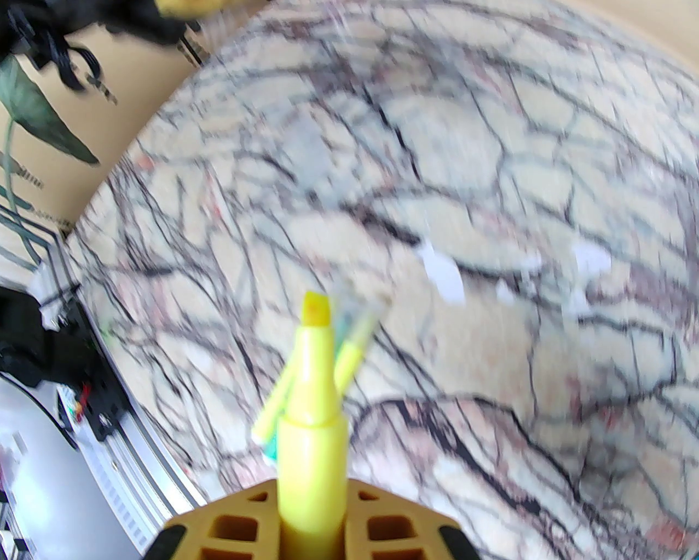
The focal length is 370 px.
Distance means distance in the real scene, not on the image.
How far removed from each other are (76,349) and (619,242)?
1.695 feet

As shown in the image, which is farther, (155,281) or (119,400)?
(155,281)

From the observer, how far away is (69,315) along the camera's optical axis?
1.241 feet

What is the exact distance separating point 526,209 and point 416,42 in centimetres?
24.1

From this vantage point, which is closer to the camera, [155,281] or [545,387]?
[545,387]

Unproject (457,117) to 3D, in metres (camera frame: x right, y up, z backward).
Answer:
(0.099, 0.143, -0.292)

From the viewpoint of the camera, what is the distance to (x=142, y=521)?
0.253 meters

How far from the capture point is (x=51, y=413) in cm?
31.1

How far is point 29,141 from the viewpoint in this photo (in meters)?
0.378

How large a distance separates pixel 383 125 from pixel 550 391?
0.258 metres

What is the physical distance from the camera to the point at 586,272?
0.711ft

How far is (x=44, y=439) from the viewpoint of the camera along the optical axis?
33.9cm

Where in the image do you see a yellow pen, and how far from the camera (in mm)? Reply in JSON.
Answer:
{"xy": [312, 416], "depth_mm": 64}

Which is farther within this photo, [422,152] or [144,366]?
[144,366]

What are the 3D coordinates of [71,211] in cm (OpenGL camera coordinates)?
(-48.6, 12.4, -50.1)

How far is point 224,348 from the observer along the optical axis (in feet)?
0.949

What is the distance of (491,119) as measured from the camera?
0.280 meters

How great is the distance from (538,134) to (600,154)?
0.060 metres
